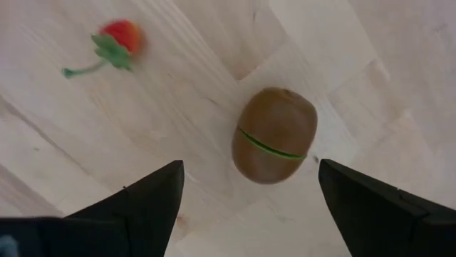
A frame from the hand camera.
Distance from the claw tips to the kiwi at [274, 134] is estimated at 5.2 centimetres.
